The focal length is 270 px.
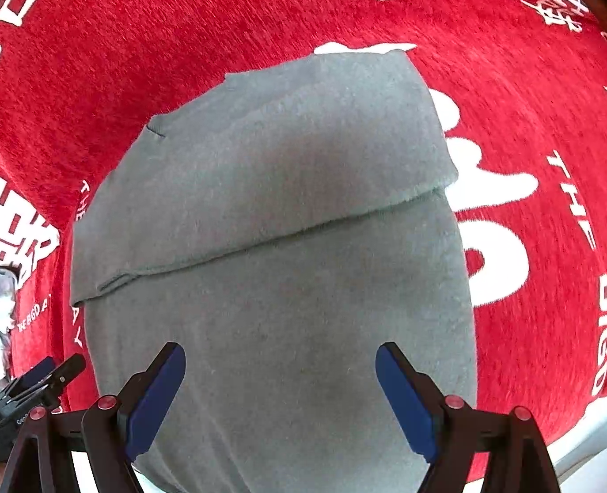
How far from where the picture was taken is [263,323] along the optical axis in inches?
7.64

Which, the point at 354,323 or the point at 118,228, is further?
the point at 118,228

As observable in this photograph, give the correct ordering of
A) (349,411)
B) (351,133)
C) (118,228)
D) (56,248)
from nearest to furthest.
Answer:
(349,411)
(351,133)
(118,228)
(56,248)

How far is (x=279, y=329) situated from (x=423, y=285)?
10.5 centimetres

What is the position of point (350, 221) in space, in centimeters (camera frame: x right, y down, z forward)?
(3.4, -1.8, 19.3)

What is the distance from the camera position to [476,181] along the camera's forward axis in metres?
0.181

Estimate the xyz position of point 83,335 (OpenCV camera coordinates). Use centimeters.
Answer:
(-32.2, 12.4, 28.7)

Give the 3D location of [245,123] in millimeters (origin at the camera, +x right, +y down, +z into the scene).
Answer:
(-56, -127, 255)

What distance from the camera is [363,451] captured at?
0.147 m

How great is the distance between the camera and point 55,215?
392 mm

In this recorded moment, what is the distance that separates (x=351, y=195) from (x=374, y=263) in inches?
2.08

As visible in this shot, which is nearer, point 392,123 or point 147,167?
point 392,123

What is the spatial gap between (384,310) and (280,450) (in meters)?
0.133

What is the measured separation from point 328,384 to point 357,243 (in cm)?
10.0

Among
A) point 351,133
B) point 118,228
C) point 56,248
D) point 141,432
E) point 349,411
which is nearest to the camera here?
point 141,432

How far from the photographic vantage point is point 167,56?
231 mm

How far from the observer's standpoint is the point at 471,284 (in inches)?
6.54

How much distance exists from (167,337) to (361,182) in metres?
0.215

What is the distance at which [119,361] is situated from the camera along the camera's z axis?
0.774ft

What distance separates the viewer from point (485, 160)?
0.183 metres

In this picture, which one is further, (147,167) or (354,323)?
(147,167)

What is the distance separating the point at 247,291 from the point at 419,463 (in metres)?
0.186

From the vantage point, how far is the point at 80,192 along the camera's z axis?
39.3 cm
